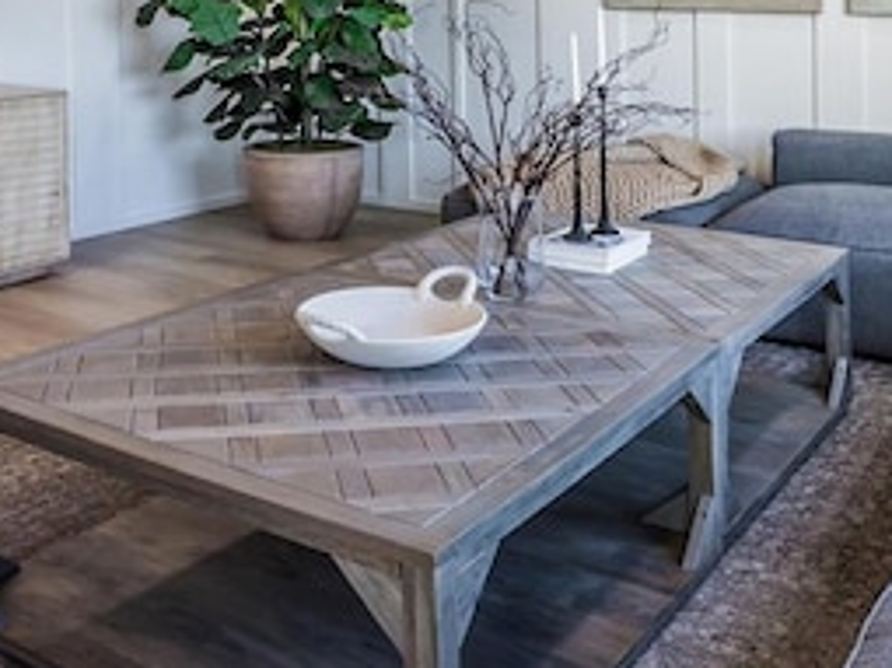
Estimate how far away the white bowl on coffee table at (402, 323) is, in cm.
239.1
